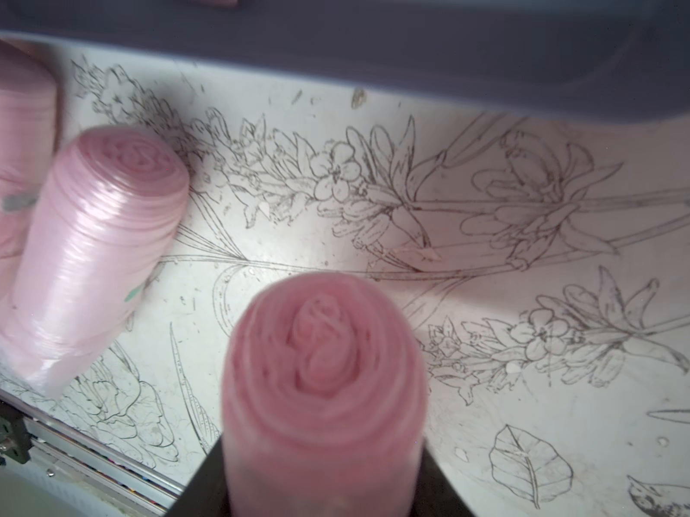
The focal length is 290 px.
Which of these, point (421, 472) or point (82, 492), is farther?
point (82, 492)

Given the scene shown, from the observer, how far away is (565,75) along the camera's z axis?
3.64 inches

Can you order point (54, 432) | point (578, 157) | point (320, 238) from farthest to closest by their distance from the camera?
point (54, 432) → point (320, 238) → point (578, 157)

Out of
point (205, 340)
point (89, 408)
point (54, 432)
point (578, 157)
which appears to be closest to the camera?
point (578, 157)

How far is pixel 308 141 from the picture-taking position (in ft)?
0.380

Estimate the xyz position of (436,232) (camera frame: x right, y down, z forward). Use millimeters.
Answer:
(36, -10, 119)

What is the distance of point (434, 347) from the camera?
0.137 meters

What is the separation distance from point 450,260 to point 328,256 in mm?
51

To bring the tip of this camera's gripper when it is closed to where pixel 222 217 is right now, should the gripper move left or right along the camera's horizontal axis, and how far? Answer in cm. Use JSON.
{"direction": "left", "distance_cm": 5.2}

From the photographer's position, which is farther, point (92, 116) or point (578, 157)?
point (92, 116)

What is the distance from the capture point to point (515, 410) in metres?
0.140

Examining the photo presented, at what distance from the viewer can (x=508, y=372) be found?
0.441ft

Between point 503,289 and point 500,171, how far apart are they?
0.043 metres

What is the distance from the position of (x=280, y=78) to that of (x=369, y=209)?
5.9 cm

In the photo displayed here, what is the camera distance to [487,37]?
0.303 ft

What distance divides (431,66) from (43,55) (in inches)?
7.12

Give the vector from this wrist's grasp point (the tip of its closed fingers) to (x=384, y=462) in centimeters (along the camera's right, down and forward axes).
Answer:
(1.6, -1.4, -4.1)

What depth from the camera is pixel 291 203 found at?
5.00 inches

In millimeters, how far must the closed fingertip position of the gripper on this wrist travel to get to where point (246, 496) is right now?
41

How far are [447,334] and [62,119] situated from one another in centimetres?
21.6

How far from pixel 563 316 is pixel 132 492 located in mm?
369

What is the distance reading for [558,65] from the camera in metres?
0.092

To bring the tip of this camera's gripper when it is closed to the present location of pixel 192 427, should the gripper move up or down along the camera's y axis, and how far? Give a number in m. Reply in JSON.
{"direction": "down", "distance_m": 0.065}

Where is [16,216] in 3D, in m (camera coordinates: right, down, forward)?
(-0.171, -0.021, 0.135)

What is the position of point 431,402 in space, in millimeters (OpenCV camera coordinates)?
(42, 66, 149)

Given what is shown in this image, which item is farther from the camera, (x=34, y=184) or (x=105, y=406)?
(x=105, y=406)

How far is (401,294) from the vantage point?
13.1cm
